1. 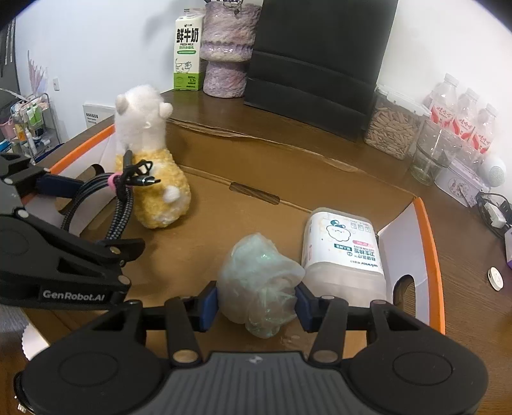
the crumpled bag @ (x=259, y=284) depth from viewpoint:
122 millimetres
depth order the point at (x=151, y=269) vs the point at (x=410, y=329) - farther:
The point at (x=151, y=269)
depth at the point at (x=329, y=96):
387 millimetres
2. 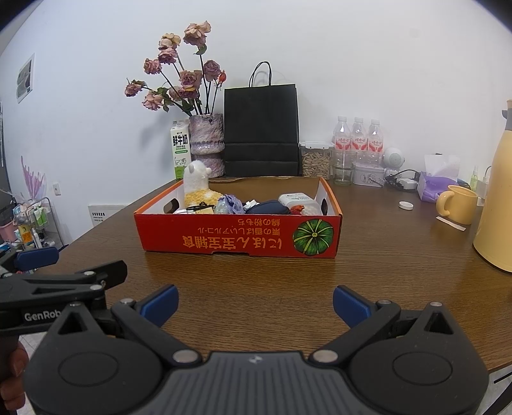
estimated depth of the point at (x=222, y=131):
807 millimetres
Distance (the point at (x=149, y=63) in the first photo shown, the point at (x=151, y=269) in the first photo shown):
773 millimetres
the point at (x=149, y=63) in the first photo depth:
595 millimetres
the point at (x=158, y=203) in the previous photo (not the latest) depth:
179 millimetres
